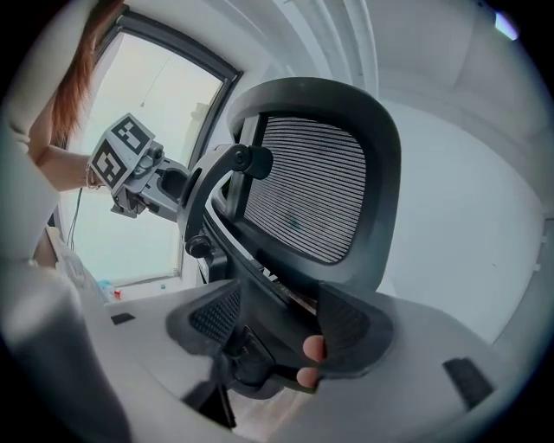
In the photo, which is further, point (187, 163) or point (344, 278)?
point (187, 163)

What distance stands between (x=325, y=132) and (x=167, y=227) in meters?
1.068

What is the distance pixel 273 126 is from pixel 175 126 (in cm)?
92.4

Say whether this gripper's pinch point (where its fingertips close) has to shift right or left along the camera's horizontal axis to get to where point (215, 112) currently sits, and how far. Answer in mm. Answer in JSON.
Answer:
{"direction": "left", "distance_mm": 379}

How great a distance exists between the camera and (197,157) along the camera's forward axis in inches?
26.87

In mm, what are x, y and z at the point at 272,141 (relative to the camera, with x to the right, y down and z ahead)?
(-5, -81, 123)

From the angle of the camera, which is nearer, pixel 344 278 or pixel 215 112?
pixel 344 278

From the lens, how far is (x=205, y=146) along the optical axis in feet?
2.235

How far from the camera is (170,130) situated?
586 millimetres

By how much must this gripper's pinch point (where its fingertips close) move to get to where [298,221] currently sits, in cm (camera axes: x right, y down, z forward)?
(2.6, -5.2, 1.0)

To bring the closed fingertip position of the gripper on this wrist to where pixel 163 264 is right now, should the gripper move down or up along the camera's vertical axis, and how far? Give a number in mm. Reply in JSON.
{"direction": "down", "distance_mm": 310}

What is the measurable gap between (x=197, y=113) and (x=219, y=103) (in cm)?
15.2

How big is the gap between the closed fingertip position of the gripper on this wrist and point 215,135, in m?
0.852

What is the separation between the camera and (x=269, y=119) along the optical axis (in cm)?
12.0

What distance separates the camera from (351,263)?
96mm

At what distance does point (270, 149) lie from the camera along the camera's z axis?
12.4 centimetres

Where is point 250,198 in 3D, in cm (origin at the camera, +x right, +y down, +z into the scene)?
(-2.8, -2.2, 13.4)

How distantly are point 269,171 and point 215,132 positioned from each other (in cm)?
78.0

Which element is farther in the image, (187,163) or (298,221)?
(187,163)

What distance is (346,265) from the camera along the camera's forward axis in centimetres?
9.6

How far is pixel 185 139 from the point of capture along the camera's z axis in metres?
0.643

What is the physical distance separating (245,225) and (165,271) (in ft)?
4.033

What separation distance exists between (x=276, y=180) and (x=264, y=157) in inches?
1.08

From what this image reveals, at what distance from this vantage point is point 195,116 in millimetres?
616

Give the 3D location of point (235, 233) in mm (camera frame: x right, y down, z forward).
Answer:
(-43, 14, 132)
